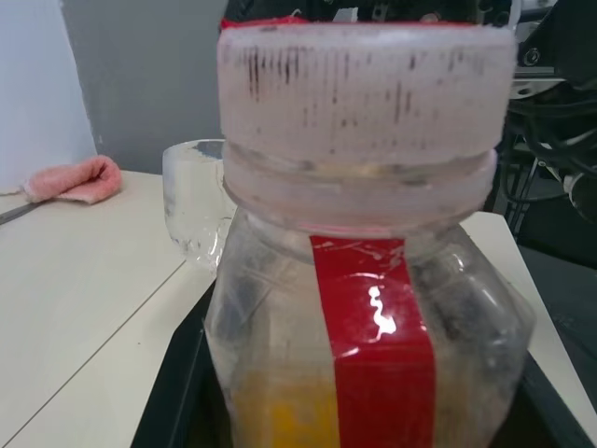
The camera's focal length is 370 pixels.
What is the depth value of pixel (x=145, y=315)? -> About 32.8 cm.
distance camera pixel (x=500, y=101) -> The camera is 6.4 cm from pixel (x=500, y=101).
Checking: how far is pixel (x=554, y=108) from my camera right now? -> Looks like 20.0 cm.
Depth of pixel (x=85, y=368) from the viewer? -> It's 27.7 cm away.
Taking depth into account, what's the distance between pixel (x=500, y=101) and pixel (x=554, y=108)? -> Best guess: 17.8 cm.
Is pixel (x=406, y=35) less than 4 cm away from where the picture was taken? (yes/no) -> No.
